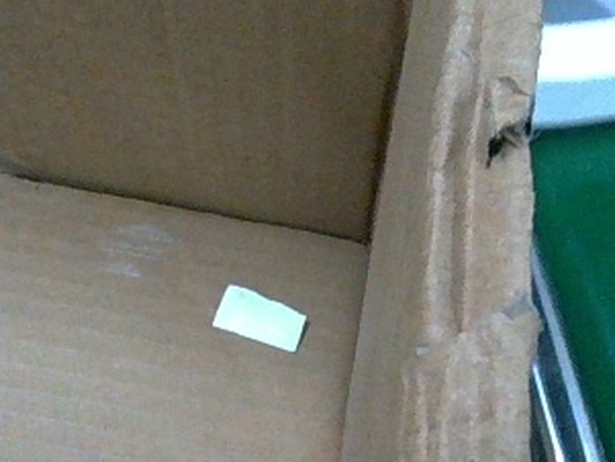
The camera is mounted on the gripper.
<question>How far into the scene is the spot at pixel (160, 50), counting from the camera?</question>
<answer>242 millimeters.</answer>
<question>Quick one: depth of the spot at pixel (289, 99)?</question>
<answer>249 millimeters.</answer>
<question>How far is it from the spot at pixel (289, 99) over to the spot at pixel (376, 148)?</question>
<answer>31 millimeters.</answer>
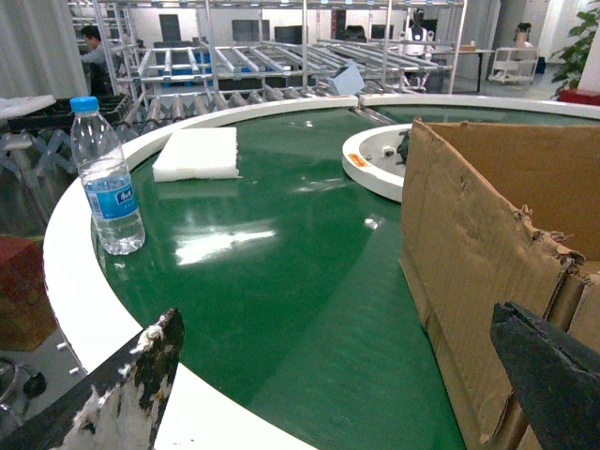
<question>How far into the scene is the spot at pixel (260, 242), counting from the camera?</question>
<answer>595 millimeters.</answer>
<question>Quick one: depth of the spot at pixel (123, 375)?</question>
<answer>73 millimeters.</answer>
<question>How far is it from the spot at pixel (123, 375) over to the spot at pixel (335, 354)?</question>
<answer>344 millimeters.</answer>
